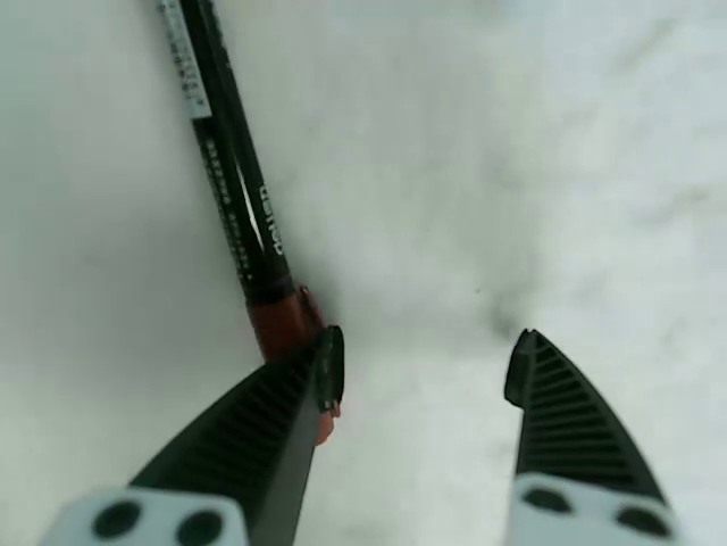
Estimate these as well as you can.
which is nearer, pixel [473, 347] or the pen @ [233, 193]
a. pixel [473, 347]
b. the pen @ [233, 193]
b
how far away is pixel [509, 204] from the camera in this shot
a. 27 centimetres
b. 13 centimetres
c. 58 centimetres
b
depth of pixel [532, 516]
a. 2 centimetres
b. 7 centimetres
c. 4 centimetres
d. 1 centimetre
b
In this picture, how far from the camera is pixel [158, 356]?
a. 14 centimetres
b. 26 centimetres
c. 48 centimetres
a
